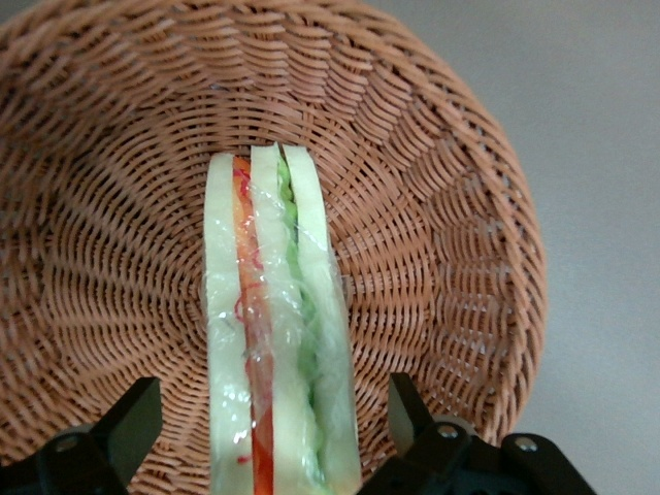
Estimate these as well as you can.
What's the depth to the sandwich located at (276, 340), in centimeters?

13.0

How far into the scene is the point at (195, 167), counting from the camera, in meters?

0.205

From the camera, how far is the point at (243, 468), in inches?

4.6

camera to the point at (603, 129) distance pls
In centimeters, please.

22.5

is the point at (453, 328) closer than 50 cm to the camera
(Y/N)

Y.

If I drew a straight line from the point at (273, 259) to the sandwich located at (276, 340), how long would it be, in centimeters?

3.2

